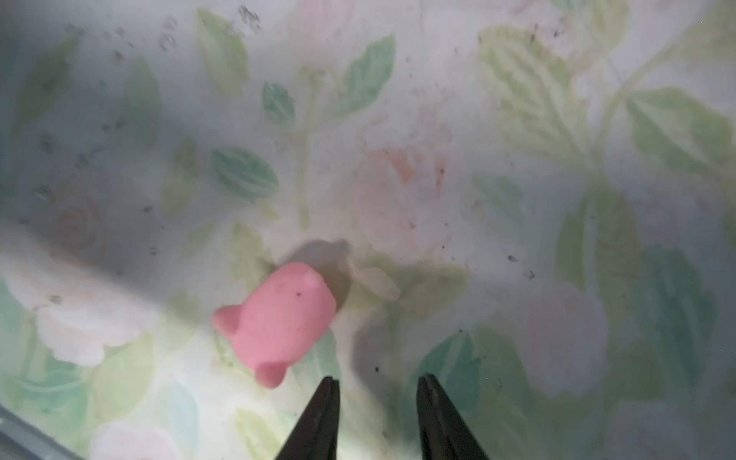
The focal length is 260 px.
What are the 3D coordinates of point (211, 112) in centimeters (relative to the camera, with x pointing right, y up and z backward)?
(-7.7, 5.7, -12.5)

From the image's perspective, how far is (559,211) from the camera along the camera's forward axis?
97mm

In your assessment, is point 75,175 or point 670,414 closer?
point 670,414

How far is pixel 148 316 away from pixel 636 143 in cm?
22.4

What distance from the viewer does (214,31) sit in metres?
0.124

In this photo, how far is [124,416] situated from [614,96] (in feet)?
0.857

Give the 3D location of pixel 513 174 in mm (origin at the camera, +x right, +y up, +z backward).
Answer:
(55, 23, -100)

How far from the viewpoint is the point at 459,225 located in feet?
0.341

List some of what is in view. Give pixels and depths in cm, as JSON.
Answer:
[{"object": "pig", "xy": [282, 319], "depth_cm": 9.4}]

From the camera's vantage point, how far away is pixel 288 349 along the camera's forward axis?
0.308 feet

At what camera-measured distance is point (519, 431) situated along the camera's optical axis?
100mm

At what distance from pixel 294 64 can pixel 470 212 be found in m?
0.098

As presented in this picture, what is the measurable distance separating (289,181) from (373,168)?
0.039 m

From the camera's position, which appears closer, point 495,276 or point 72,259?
point 495,276

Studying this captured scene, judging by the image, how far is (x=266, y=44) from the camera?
119mm

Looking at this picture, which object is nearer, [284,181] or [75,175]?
[284,181]

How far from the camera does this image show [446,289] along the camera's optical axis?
0.105 meters

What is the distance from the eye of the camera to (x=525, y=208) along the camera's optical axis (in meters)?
0.099
